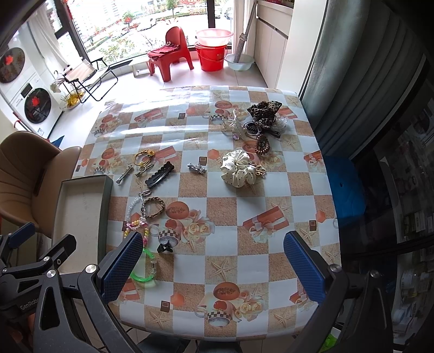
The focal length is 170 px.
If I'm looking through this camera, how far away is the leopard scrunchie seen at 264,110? 16.3 in
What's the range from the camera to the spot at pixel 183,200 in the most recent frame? 14.7 in
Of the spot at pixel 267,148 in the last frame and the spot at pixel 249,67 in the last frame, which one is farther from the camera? the spot at pixel 249,67 in the last frame
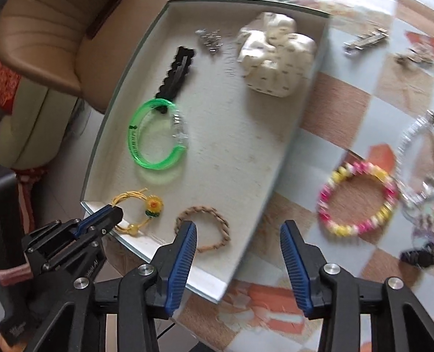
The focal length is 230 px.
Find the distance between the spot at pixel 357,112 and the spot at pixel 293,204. 4.2 in
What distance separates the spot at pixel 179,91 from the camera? 9.5 in
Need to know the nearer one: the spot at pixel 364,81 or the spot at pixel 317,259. the spot at pixel 317,259
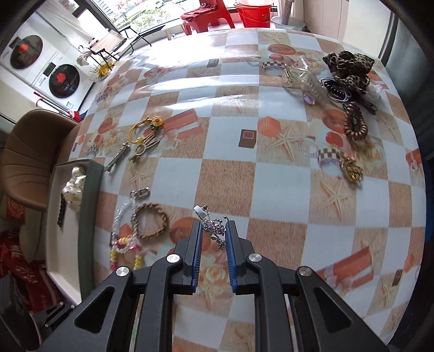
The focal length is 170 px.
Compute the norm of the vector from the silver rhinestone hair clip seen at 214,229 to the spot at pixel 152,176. 5.4 in
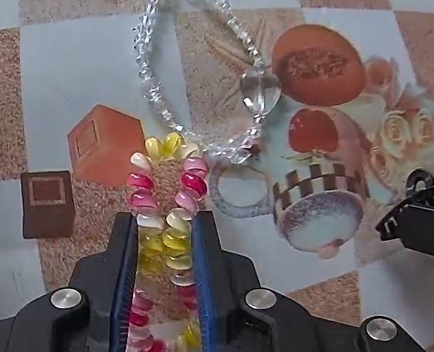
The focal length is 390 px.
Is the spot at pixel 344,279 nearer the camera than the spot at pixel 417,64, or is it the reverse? the spot at pixel 344,279
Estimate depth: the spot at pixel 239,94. 6.5 in
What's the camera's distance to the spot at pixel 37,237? 5.3 in
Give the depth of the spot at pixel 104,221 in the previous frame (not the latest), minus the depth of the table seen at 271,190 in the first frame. -5.6 in
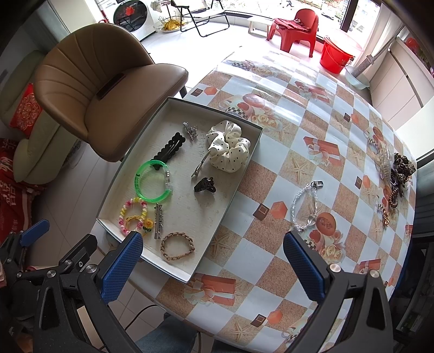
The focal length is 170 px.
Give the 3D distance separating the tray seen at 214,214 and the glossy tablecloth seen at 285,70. 16.9 in
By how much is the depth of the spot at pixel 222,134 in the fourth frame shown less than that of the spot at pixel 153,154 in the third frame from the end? 2.8 in
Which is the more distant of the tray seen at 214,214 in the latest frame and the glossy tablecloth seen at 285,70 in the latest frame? the glossy tablecloth
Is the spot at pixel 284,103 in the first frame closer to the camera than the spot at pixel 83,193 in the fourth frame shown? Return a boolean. false
